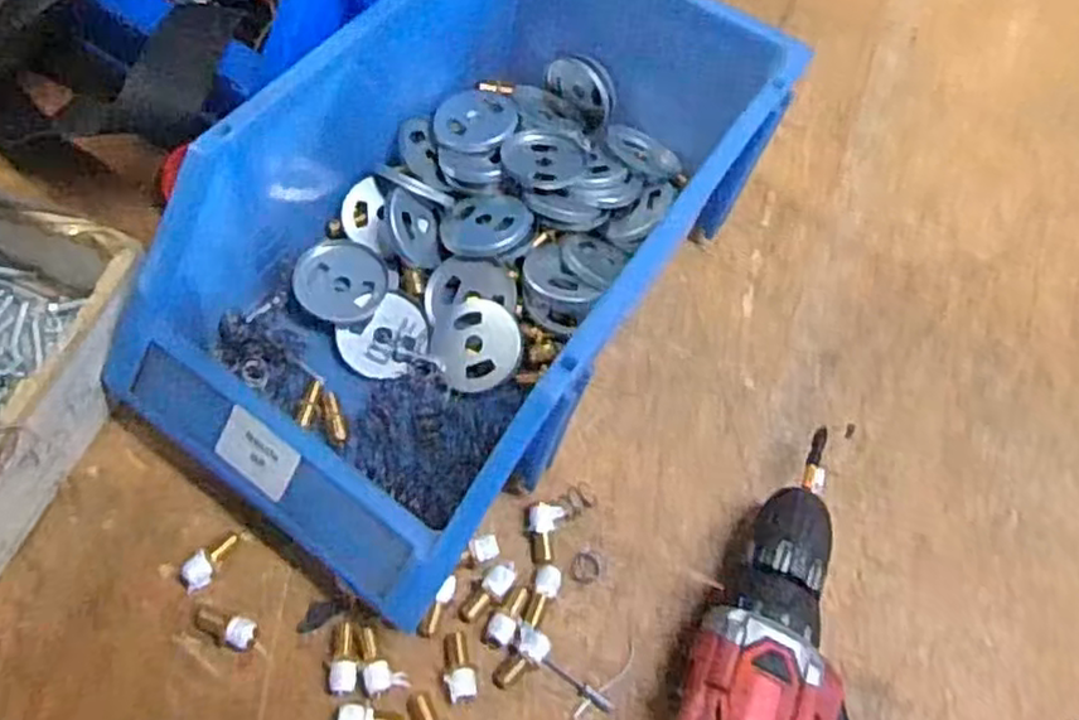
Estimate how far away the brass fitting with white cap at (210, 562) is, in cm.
38.7
